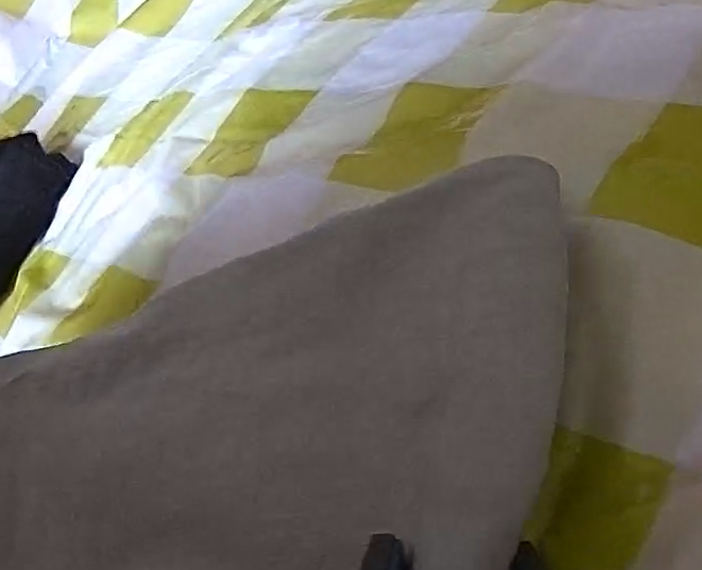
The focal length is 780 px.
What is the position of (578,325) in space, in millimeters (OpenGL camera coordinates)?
(53, -9, -181)

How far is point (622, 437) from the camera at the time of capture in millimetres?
162

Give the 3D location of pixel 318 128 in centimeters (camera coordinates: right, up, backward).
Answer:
(-1.4, 6.5, -32.9)

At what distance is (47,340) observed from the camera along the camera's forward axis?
35.1 cm

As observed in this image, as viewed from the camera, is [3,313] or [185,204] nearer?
[185,204]

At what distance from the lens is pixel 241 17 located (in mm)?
488

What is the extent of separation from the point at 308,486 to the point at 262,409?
0.027 meters

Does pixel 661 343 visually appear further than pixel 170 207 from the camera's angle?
No

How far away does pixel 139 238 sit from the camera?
360 mm

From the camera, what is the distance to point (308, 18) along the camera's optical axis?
0.427m

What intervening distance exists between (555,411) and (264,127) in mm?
238

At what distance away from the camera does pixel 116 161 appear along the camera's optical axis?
1.440 feet

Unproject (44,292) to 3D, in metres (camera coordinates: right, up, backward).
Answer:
(-0.160, -0.001, -0.393)

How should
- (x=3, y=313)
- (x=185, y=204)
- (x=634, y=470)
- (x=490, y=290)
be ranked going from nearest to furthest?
(x=634, y=470) < (x=490, y=290) < (x=185, y=204) < (x=3, y=313)

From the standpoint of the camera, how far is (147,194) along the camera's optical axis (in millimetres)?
386

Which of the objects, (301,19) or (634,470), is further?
(301,19)

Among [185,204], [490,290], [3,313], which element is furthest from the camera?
[3,313]

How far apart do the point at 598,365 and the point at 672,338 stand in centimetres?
1.9

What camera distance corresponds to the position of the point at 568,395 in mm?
170

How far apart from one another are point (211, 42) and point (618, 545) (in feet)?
1.385

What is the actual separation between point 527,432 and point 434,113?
166 mm

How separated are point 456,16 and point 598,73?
10.5 centimetres

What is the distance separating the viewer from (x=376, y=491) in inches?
6.23
